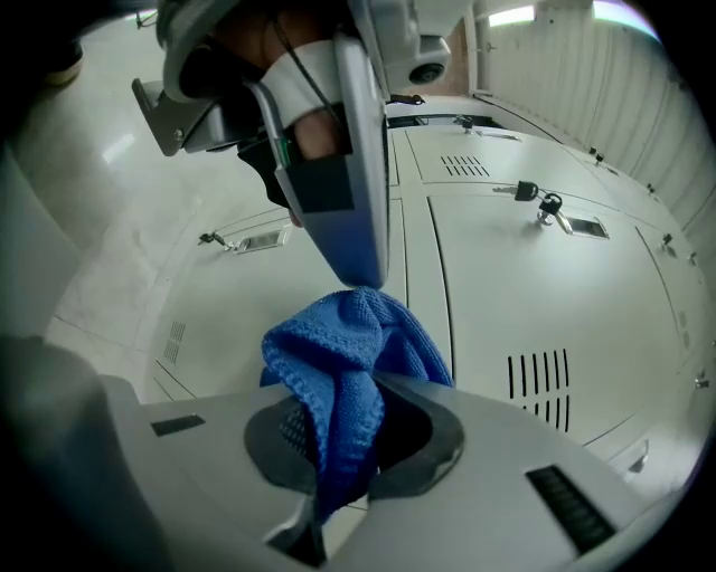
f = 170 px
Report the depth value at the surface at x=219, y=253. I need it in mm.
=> around 246 millimetres
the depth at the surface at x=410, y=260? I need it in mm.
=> around 146 millimetres
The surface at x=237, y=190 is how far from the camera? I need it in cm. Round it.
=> around 37 centimetres
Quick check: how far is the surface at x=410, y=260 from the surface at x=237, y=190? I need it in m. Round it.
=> around 0.50 metres
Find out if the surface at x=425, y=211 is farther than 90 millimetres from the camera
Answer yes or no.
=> yes
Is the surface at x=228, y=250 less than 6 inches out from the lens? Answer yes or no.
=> no
